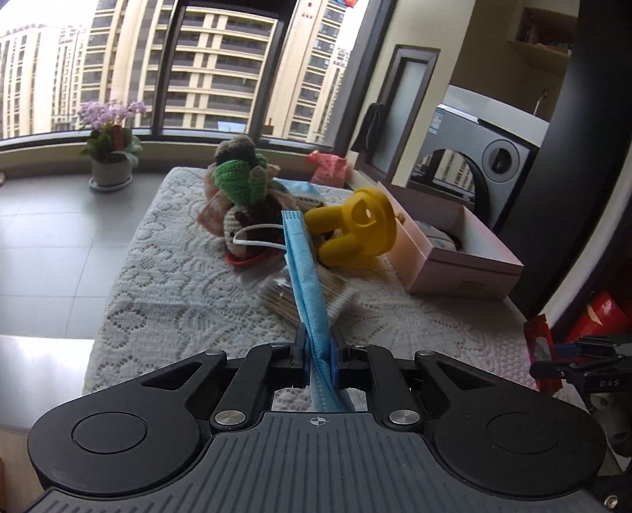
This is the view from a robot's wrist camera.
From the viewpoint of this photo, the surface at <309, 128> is 2.046 m away.
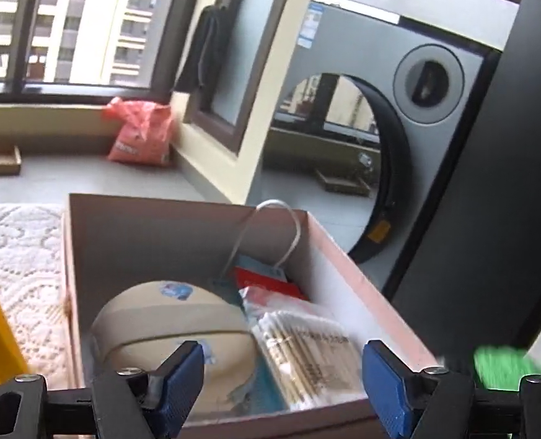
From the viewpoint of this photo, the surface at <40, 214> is 0.357 m away.
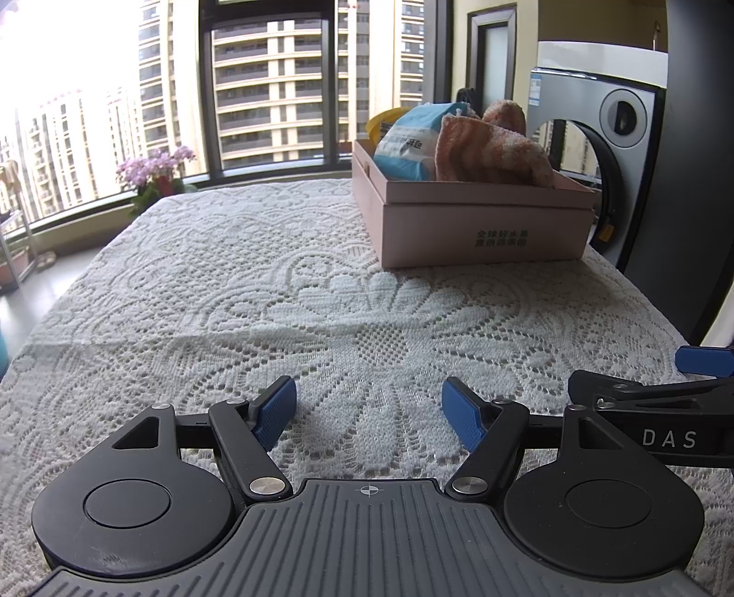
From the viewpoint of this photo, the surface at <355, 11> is 1.419 m away.
